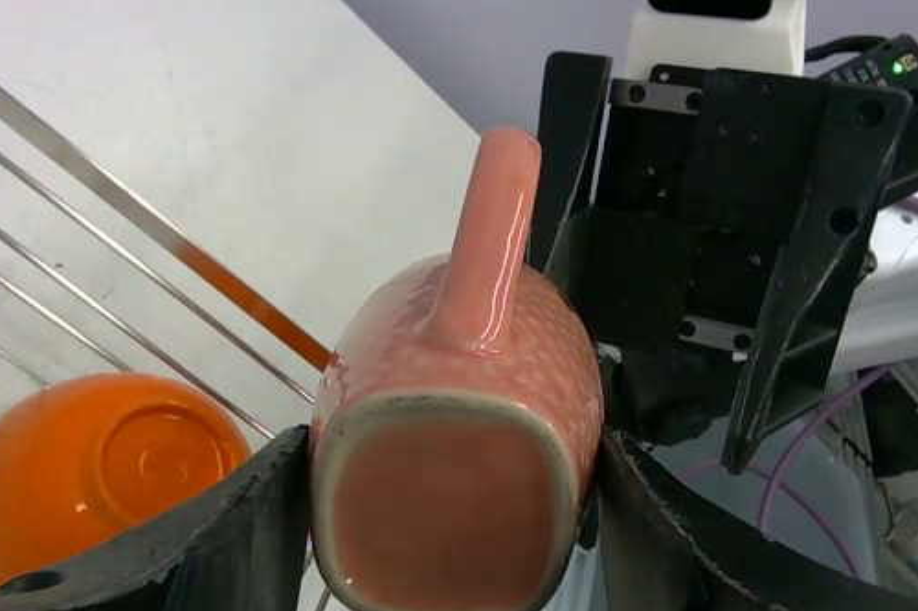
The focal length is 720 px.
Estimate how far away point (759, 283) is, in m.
0.222
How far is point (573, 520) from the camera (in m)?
0.121
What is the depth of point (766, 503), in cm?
71.9
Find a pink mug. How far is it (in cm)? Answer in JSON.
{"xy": [458, 406], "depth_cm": 11.4}
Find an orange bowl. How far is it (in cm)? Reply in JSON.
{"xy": [100, 452], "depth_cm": 26.2}
